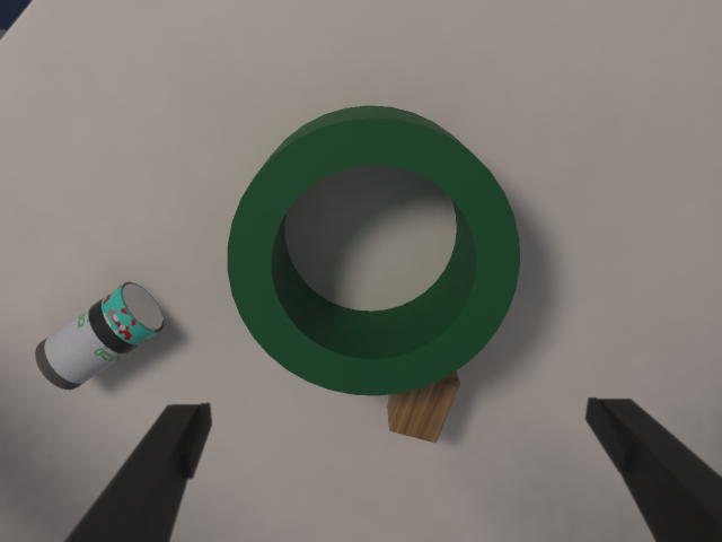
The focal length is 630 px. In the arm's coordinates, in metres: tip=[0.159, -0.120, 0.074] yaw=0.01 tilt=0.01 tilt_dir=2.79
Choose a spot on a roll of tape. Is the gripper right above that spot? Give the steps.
Roll of tape: pixel (394, 333)
Spot straight below the gripper: (375, 216)
Offset right in the picture ≈ 0.008 m
Offset up in the picture ≈ -0.044 m
Picture right, in the arm's axes = (cos(yaw), sin(yaw)) = (cos(0.01), sin(0.01)) = (1.000, 0.010)
Picture up, in the arm's axes = (-sin(yaw), cos(yaw)) = (-0.010, 1.000)
Move = offset right · picture right + offset up · picture up = 0.008 · (1.000, 0.010) + (-0.044) · (-0.010, 1.000) = (0.008, -0.044) m
Target = tip + move = (0.159, -0.120) + (0.008, -0.044) = (0.167, -0.164) m
Length of the move = √(0.008² + (-0.044)²) = 0.045 m
Lined up (within 0.02 m)? 0.045 ≥ 0.02, so no
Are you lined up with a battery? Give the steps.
Battery: pixel (99, 337)
Spot straight below the gripper: (375, 216)
Offset right in the picture ≈ -0.117 m
Offset up in the picture ≈ -0.046 m
Picture right, in the arm's axes = (cos(yaw), sin(yaw)) = (cos(0.01), sin(0.01)) = (1.000, 0.010)
Picture up, in the arm's axes = (-sin(yaw), cos(yaw)) = (-0.010, 1.000)
Move = offset right · picture right + offset up · picture up = -0.117 · (1.000, 0.010) + (-0.046) · (-0.010, 1.000) = (-0.117, -0.047) m
Target = tip + move = (0.159, -0.120) + (-0.117, -0.047) = (0.042, -0.167) m
Length of the move = √((-0.117)² + (-0.047)²) = 0.126 m
Lined up (within 0.02 m)? 0.126 ≥ 0.02, so no
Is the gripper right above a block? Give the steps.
Block: pixel (423, 409)
Spot straight below the gripper: (375, 216)
Offset right in the picture ≈ 0.021 m
Offset up in the picture ≈ -0.082 m
Picture right, in the arm's axes = (cos(yaw), sin(yaw)) = (cos(0.01), sin(0.01)) = (1.000, 0.010)
Picture up, in the arm's axes = (-sin(yaw), cos(yaw)) = (-0.010, 1.000)
Move = offset right · picture right + offset up · picture up = 0.021 · (1.000, 0.010) + (-0.082) · (-0.010, 1.000) = (0.022, -0.082) m
Target = tip + move = (0.159, -0.120) + (0.022, -0.082) = (0.181, -0.202) m
Length of the move = √(0.022² + (-0.082)²) = 0.085 m
Lined up (within 0.02 m)? 0.085 ≥ 0.02, so no
